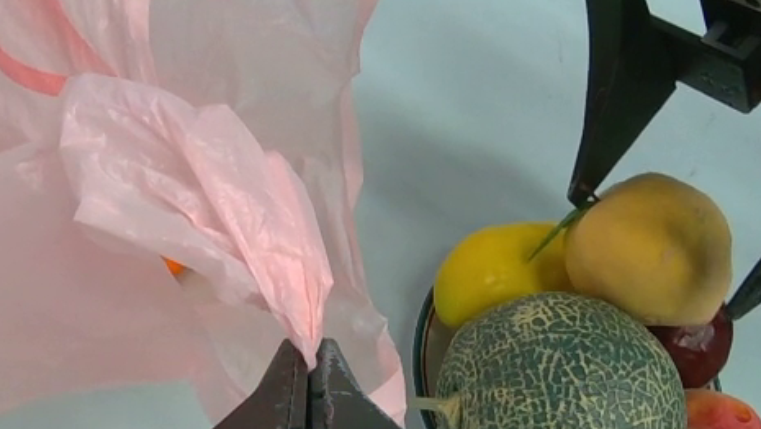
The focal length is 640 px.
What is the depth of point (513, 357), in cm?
29.9
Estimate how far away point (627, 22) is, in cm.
26.6
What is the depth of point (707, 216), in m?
0.315
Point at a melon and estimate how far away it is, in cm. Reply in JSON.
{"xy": [557, 380], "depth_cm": 28.5}
